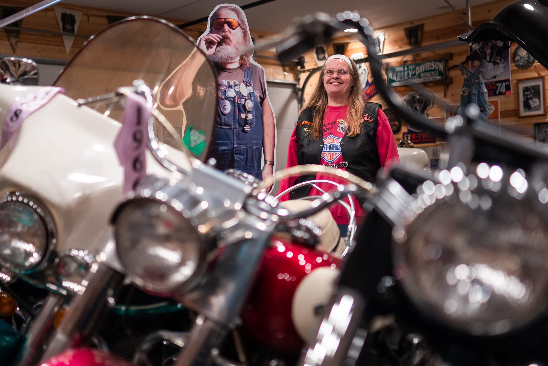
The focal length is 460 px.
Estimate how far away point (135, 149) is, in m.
0.719
